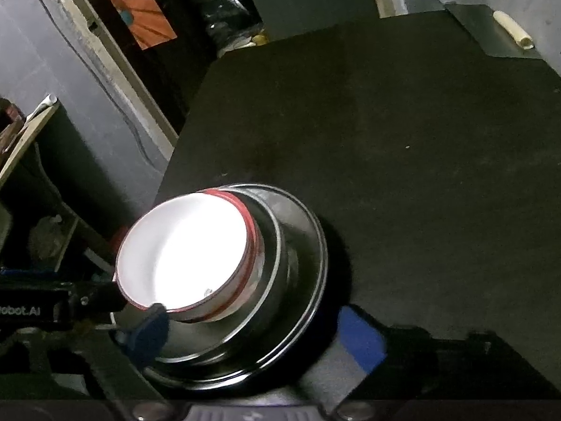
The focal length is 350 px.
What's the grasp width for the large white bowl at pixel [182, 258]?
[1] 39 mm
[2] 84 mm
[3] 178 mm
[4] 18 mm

2

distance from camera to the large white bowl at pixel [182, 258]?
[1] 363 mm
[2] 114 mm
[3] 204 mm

3

